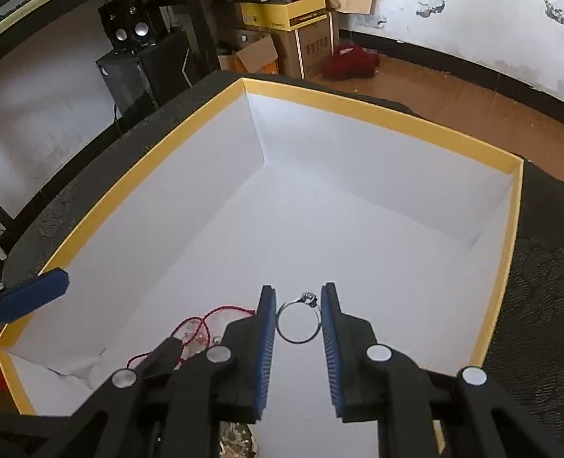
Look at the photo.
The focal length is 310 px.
What depth would a depth sensor at the camera report for the box near <507, 242>? Report lengths in millimetres. approx. 134 mm
How far away from the viewer does the surface at <419, 54> sit? Report lengths in millimetres. approx. 1232 mm
Which of the two, the surface at <135, 115> or the surface at <407, 209>, is further from the camera? the surface at <135, 115>
depth from camera for the surface at <187, 3>
Report lengths in millimetres. approx. 674 mm
